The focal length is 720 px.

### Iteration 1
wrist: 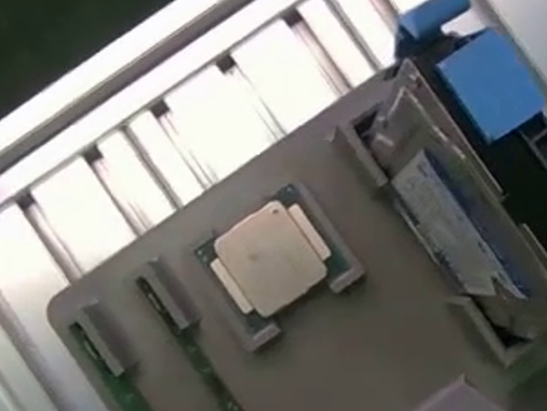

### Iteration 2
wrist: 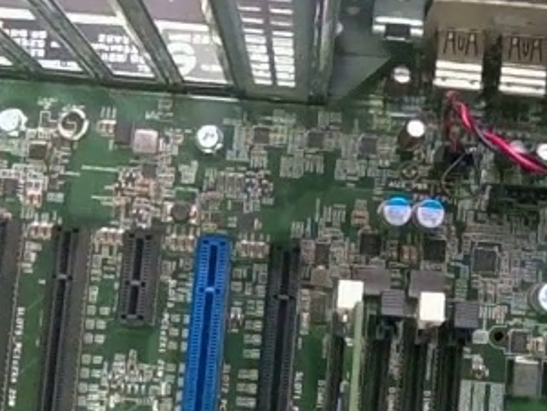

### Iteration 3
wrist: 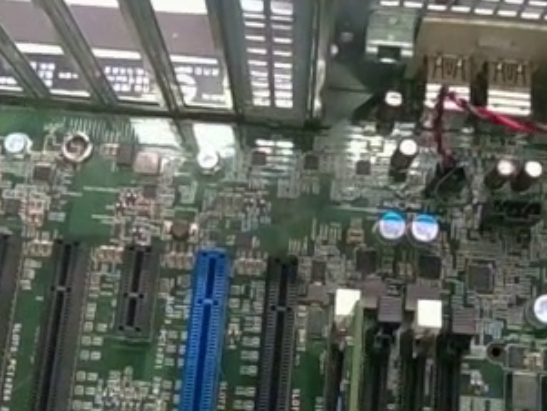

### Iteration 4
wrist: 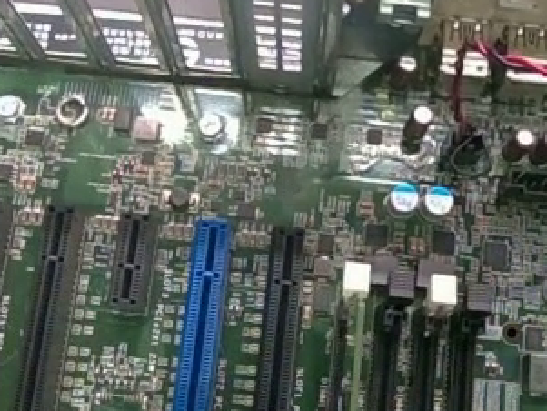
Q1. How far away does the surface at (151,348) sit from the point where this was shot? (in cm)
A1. 19.3 cm.

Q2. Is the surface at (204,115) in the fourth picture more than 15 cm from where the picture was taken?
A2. Yes.

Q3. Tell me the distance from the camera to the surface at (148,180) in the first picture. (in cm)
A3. 35.5 cm.

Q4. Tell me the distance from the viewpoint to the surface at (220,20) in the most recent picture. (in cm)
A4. 18.0 cm.

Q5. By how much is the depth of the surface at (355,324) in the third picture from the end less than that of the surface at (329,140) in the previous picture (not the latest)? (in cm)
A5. 3.3 cm.

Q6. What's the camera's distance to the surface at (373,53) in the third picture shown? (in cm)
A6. 20.2 cm.

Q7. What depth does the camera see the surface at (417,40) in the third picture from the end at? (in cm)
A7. 19.1 cm.

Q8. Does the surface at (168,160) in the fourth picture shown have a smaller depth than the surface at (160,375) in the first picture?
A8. Yes.

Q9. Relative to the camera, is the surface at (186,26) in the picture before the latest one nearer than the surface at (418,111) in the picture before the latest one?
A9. Yes.

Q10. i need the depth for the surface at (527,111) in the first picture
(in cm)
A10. 18.8 cm.

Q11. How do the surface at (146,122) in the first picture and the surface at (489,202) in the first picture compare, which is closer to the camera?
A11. The surface at (489,202) in the first picture.

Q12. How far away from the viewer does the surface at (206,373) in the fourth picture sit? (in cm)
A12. 18.7 cm.

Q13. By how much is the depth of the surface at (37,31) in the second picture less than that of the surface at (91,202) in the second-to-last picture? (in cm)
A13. 3.7 cm.

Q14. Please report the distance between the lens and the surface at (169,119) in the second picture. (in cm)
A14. 21.6 cm.

